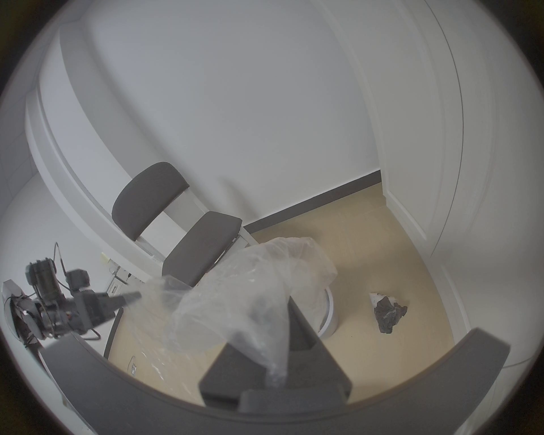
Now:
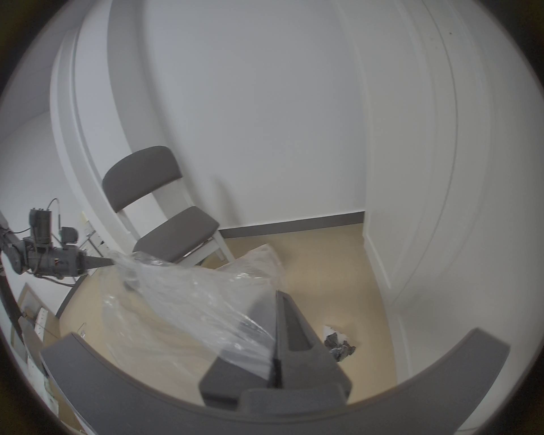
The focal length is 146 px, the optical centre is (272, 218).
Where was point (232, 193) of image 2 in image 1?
[242, 188]
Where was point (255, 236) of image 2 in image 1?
[276, 225]
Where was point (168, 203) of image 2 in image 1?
[183, 216]
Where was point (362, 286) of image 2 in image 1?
[396, 246]
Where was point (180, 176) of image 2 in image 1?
[187, 186]
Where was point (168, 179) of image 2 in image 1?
[175, 193]
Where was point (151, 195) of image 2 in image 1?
[164, 214]
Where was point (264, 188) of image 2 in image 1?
[273, 174]
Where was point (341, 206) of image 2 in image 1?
[354, 171]
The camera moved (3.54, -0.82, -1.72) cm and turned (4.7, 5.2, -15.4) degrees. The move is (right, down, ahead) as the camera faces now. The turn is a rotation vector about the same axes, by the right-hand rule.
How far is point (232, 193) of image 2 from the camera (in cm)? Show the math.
In image 1: (242, 188)
Lens distortion: small
With the camera's turn undone = (242, 188) rotated by (-4.7, -5.2, 15.4) degrees = (236, 191)
Parallax in x = 236 - 232 = 4 px, too small to triangulate
Depth by eye ≈ 92.2 cm
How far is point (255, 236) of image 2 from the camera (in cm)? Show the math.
In image 1: (276, 225)
Lens distortion: small
With the camera's turn undone = (276, 225) rotated by (-4.7, -5.2, 15.4) degrees = (259, 236)
Parallax in x = 259 - 255 = 4 px, too small to triangulate
Depth by eye ≈ 109.2 cm
